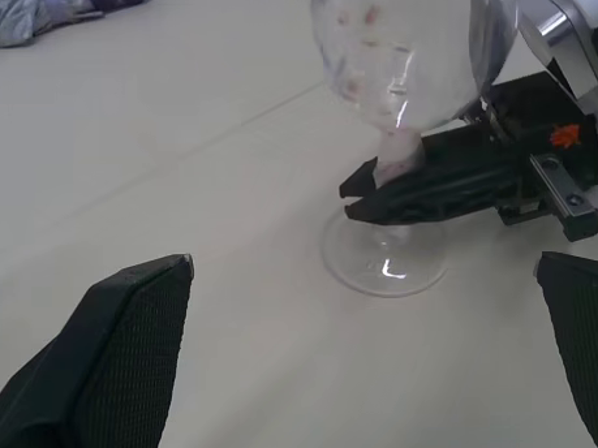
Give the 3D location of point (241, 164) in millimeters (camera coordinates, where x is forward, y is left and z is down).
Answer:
(325, 35, -37)

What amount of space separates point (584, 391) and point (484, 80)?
106mm

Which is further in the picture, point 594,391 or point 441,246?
point 441,246

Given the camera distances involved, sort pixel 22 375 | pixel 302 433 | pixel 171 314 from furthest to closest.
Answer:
pixel 302 433 > pixel 171 314 > pixel 22 375

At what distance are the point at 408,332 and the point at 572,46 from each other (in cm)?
13.0

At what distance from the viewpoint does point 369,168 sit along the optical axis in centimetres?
22.4

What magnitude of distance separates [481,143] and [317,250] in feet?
0.322

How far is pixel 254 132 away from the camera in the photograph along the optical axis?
353 millimetres

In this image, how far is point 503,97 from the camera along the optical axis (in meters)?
0.215

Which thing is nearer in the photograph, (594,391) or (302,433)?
(594,391)

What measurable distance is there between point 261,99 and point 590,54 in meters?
0.253

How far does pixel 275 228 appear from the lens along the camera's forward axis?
279 millimetres

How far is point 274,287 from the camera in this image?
0.818 feet

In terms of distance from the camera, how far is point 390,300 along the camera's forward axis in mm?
239

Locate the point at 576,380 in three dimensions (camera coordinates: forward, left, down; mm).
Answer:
(87, -49, 28)

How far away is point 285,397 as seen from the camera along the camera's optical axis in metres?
0.205

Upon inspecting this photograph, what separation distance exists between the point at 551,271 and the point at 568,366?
18 mm

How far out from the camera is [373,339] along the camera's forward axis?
22.3 centimetres

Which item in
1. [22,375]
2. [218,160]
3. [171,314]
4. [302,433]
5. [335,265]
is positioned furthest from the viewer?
[218,160]

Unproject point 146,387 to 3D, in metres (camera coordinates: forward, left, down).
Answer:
(0.078, 0.023, 0.025)

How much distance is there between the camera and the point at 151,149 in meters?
0.345

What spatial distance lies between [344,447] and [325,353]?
0.138ft
